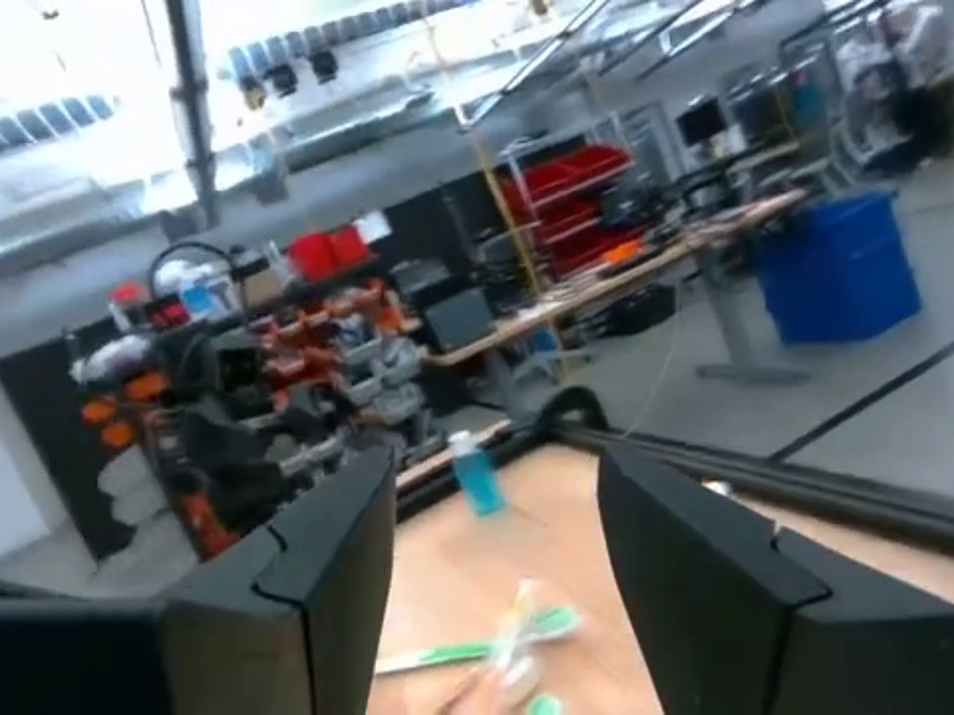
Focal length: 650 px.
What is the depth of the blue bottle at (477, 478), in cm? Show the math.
Physical span ≈ 9.2 cm
Endpoints: (457, 434), (492, 512)
Span in pixels = √((492 − 457)² + (512 − 434)²) = 85 px
Depth = focal length × physical span / span in pixels = 650 × 9.2 / 85 = 70.4 cm
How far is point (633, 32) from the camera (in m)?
5.003
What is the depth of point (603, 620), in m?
0.439
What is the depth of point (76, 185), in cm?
401.4
